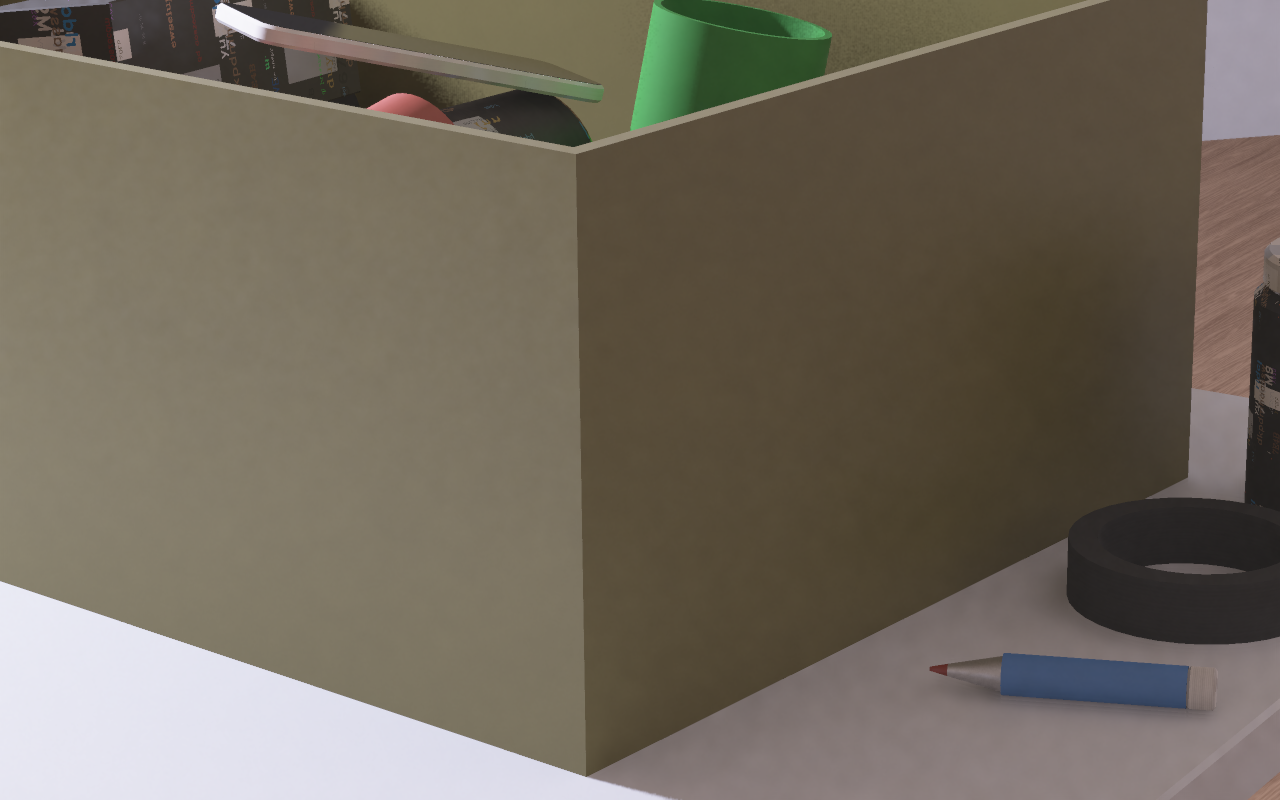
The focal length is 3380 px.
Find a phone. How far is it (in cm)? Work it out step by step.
Pixel: (407, 52)
Edges: (215, 17), (603, 89)
Apparent span = sqrt((603 - 215)^2 + (89 - 17)^2) = 395 px
Physical span: about 16.9 cm
Depth = focal length * physical span / apparent span = 3380 * 16.9 / 395 = 144.6 cm
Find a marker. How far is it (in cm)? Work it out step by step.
Pixel: (1090, 680)
Edges: (930, 669), (1216, 689)
Apparent span = sqrt((1216 - 930)^2 + (689 - 669)^2) = 287 px
Physical span: about 10.3 cm
Depth = focal length * physical span / apparent span = 3380 * 10.3 / 287 = 121.3 cm
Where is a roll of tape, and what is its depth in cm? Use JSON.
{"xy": [1174, 595], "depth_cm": 126.8}
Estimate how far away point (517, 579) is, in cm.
116.0
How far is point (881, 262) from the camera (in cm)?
124.3
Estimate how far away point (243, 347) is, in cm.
122.2
